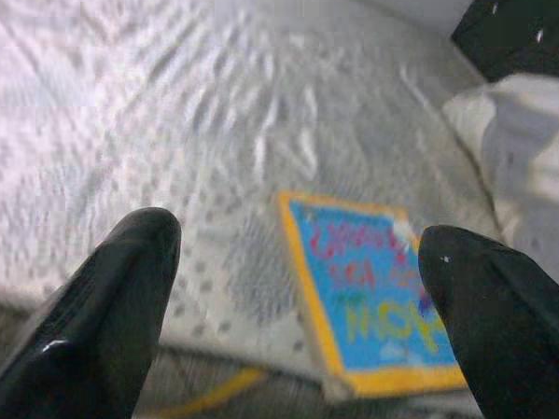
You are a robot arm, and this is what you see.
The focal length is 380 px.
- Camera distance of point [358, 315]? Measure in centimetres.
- About 30.1 cm.
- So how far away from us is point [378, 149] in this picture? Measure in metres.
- About 0.550 m.
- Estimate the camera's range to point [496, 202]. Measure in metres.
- About 0.540 m.
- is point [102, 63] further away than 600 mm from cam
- Nope.
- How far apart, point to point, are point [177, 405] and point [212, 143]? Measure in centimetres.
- About 25.4 cm.
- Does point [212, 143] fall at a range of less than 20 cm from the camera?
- Nope.
